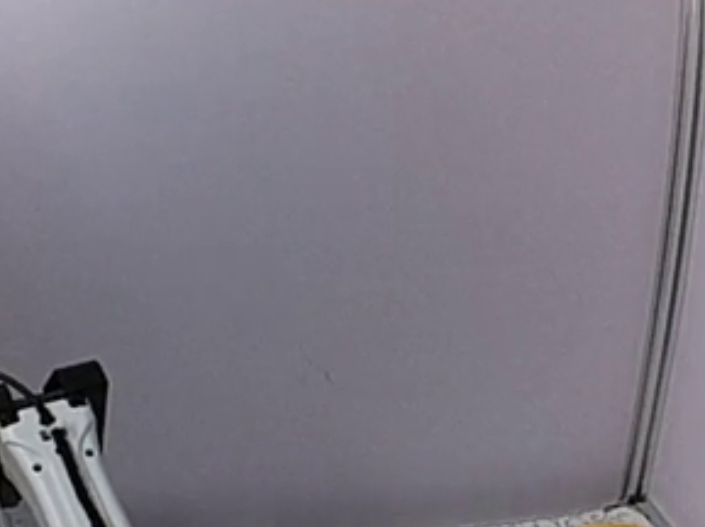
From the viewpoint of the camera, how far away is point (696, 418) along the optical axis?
979 mm

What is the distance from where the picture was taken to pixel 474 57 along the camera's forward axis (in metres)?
0.90

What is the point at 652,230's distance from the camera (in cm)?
100.8

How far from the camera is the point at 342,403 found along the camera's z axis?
1.01m

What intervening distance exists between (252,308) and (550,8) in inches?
19.00

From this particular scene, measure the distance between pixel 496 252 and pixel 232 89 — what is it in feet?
1.19

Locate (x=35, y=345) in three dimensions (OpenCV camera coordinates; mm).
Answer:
(-369, 94, 917)

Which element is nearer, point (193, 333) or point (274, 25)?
point (274, 25)

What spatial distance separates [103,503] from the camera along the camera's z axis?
45.4 cm

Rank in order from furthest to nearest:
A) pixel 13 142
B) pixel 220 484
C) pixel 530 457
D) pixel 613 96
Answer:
1. pixel 530 457
2. pixel 220 484
3. pixel 613 96
4. pixel 13 142

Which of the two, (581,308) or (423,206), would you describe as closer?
(423,206)

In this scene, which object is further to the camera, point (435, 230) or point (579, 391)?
point (579, 391)

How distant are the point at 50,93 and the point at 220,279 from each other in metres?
0.28

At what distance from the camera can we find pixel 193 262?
0.92 metres

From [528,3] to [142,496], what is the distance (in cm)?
75.4

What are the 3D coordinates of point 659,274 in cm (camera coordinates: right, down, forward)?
(39.8, 1.4, 102.8)

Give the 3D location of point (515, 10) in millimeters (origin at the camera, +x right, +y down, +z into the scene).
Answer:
(182, -282, 890)

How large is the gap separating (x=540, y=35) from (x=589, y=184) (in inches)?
7.52

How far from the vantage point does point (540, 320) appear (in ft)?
3.35

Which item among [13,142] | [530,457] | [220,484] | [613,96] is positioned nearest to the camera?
[13,142]

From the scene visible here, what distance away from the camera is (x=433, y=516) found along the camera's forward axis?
1081 millimetres

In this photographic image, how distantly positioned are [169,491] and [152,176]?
401 mm

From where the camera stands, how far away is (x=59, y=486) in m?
0.45
